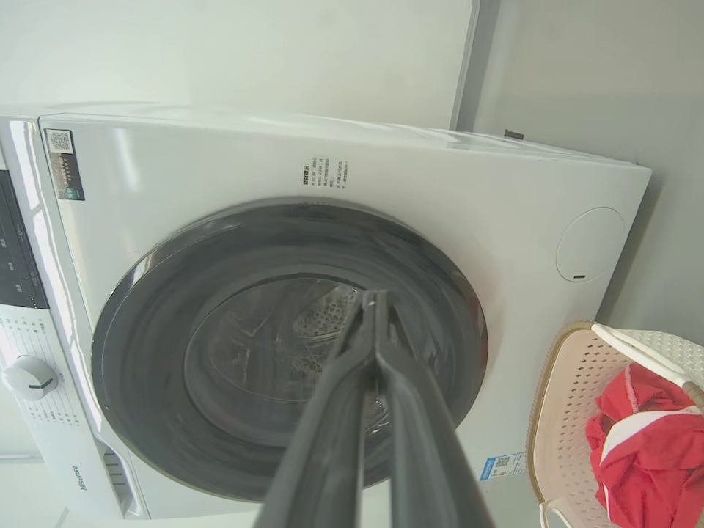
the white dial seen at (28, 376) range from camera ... 17.4 in
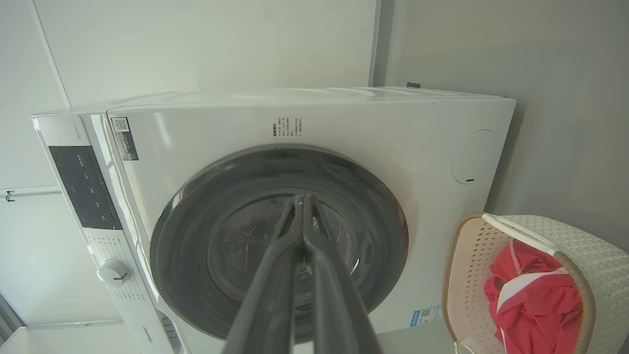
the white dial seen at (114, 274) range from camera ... 18.8 in
